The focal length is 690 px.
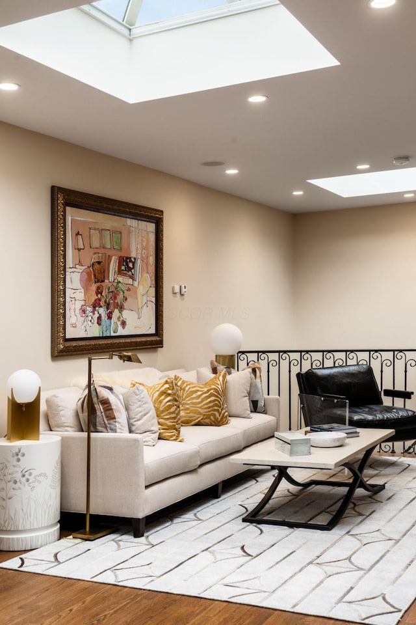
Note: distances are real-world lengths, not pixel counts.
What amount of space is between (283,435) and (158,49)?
2652 millimetres

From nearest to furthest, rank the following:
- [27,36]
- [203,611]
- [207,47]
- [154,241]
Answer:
[203,611], [27,36], [207,47], [154,241]

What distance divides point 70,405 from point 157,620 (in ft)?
6.06

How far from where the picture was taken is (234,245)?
779 centimetres

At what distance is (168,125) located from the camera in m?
4.88

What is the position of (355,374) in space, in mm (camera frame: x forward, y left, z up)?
(6680, -1428, -596)

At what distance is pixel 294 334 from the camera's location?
9250mm

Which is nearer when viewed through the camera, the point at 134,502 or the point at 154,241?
the point at 134,502

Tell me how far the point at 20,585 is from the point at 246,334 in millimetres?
4899

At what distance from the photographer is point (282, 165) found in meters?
6.23

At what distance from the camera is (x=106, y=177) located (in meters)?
5.71

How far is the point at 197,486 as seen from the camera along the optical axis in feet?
15.7

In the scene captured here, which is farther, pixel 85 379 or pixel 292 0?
pixel 85 379

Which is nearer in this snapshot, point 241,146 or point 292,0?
point 292,0

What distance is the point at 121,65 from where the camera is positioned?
14.6 feet

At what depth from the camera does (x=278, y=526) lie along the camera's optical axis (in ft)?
14.4

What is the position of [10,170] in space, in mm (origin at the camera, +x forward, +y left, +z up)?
(4754, 1362, 976)

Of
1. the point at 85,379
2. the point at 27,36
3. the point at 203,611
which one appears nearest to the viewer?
the point at 203,611

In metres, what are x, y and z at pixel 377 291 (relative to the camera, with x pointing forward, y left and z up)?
(8.70, -2.14, 0.27)

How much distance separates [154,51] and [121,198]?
5.23 feet

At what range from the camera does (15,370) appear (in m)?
4.76

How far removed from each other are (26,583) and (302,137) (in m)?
3.62

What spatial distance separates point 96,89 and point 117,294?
2016mm
